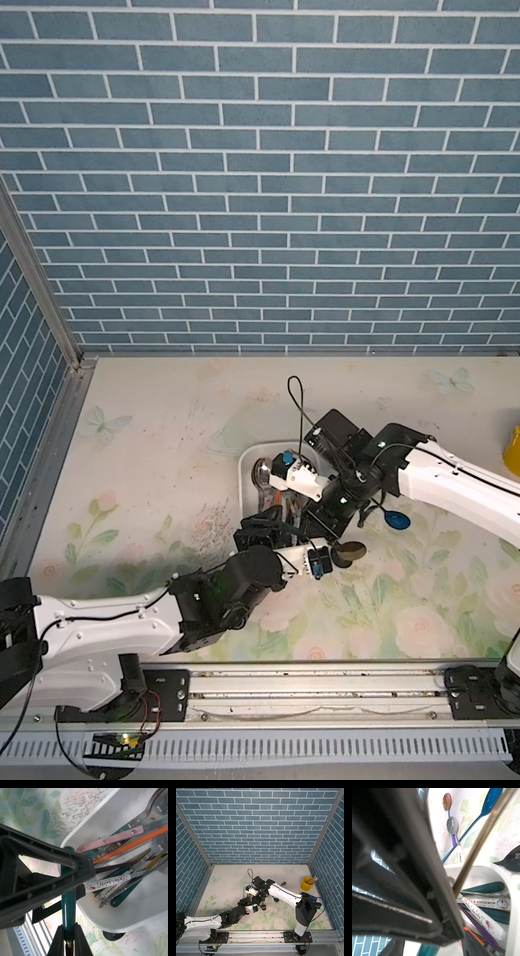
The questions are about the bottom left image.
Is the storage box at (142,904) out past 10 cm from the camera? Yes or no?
Yes
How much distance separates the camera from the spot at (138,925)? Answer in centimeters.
14.5
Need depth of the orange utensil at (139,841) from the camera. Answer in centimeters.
17.6
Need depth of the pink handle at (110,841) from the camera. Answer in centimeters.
18.9
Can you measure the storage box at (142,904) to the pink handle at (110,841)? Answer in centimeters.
12.3
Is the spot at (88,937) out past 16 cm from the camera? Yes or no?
Yes
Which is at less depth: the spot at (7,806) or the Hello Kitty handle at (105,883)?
Hello Kitty handle at (105,883)
